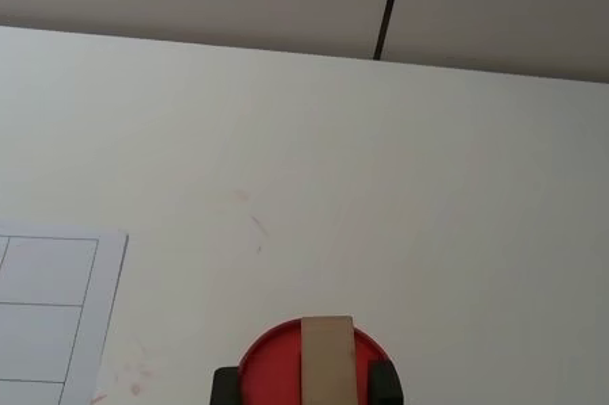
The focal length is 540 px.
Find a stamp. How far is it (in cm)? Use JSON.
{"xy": [328, 396], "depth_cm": 17.5}
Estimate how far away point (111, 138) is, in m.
0.298
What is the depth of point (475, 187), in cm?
29.7
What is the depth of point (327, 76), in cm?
34.5
